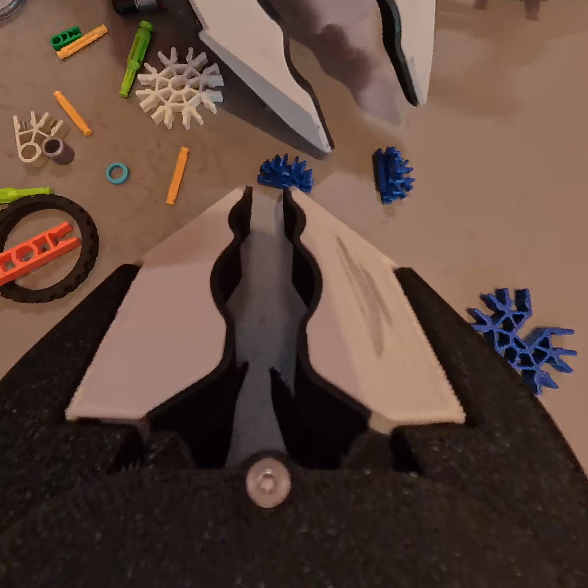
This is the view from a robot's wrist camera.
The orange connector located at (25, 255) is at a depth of 0.151 m.
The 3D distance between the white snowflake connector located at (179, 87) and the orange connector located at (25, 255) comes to 0.097 m.
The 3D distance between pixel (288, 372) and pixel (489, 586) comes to 0.108 m.
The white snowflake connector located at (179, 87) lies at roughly 0.162 m from the camera.
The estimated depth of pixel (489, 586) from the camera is 0.050 m.
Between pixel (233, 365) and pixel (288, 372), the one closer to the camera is pixel (233, 365).
